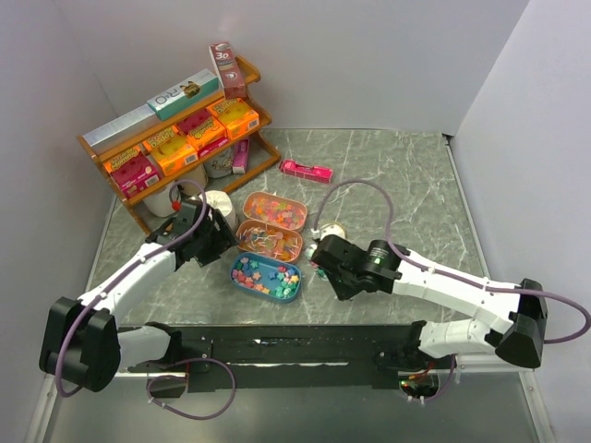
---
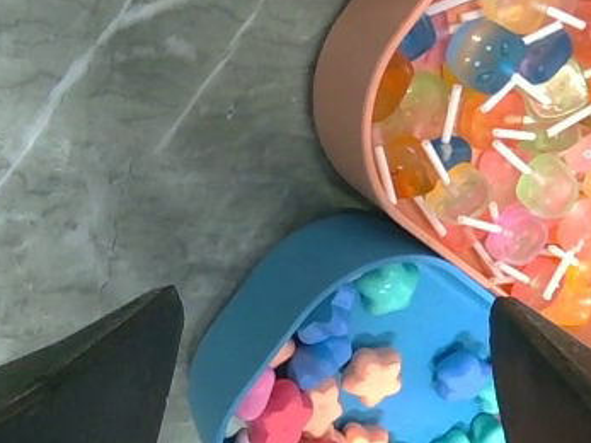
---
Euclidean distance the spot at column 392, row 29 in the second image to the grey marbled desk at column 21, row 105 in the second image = 10 centimeters
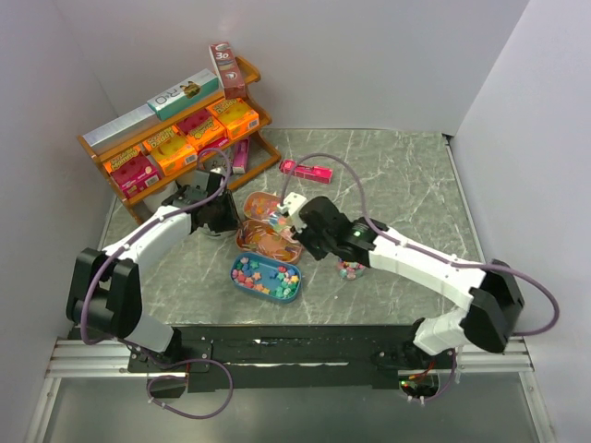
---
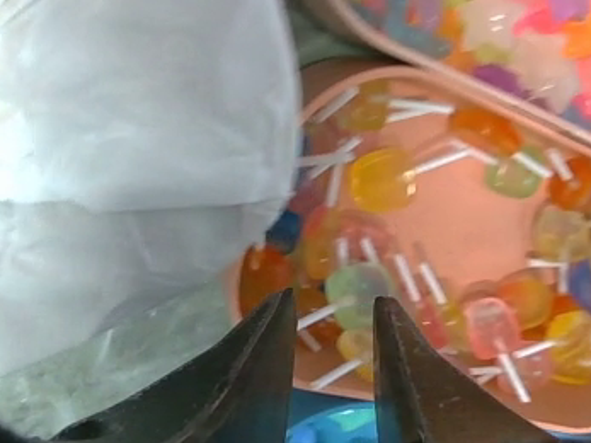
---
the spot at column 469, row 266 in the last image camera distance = 25 centimeters
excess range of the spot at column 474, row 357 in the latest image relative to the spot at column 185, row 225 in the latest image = 14 centimeters
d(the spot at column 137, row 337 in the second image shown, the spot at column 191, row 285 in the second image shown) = 9 centimeters
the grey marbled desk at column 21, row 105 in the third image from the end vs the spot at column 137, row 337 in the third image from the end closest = the spot at column 137, row 337 in the third image from the end
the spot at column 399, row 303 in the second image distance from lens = 23 centimeters
